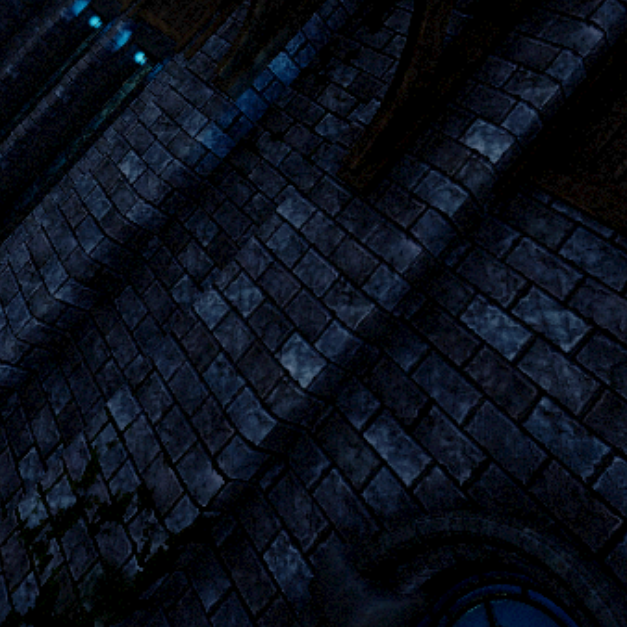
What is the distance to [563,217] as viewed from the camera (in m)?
2.87

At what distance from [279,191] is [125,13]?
1128 centimetres

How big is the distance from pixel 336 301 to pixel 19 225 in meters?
10.9

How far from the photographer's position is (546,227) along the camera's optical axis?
2899mm

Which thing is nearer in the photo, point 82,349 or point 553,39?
point 553,39

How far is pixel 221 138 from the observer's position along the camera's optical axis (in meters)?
4.34

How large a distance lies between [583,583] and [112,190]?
12.8 feet

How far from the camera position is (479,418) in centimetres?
280

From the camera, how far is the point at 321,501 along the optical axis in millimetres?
3113

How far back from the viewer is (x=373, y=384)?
3157mm

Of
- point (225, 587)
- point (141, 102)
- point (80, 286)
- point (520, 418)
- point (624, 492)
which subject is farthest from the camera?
point (141, 102)

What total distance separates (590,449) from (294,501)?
1463 mm

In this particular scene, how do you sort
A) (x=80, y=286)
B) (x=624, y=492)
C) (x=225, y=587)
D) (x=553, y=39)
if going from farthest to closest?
(x=80, y=286), (x=225, y=587), (x=553, y=39), (x=624, y=492)

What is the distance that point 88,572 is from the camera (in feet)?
11.1

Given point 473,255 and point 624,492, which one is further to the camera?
point 473,255

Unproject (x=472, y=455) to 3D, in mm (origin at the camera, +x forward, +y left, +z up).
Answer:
(2775, -734, -618)

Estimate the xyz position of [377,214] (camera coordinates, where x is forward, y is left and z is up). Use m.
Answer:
(3.14, -0.36, 0.55)

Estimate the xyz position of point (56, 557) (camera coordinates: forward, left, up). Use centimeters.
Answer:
(353, 131, -122)

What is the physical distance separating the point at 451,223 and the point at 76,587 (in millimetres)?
2619

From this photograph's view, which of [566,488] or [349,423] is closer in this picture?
[566,488]

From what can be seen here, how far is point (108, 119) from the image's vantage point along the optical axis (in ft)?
38.6

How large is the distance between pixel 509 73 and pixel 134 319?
2.96m

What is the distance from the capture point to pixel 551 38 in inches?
114
